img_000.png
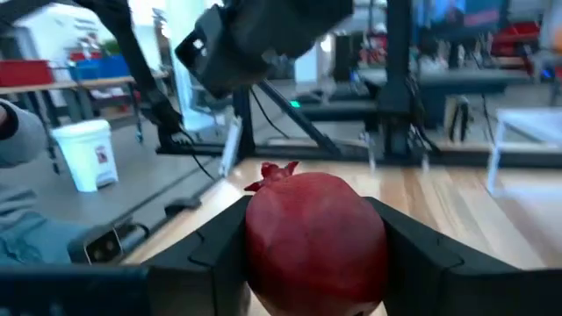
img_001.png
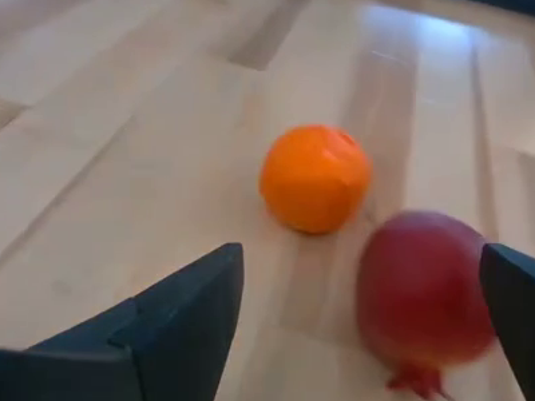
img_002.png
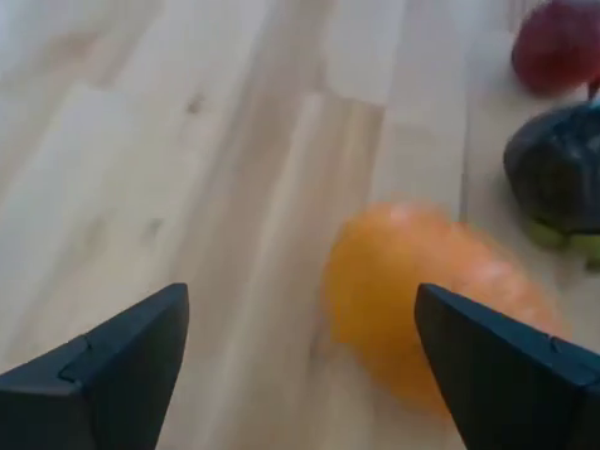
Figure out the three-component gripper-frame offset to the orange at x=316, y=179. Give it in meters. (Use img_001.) 0.016 m to the left, 0.004 m up and 0.052 m forward, relative to the hand.
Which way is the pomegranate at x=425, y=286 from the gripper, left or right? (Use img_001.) The pomegranate at x=425, y=286? right.
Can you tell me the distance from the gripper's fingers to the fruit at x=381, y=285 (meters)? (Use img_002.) About 0.045 m.
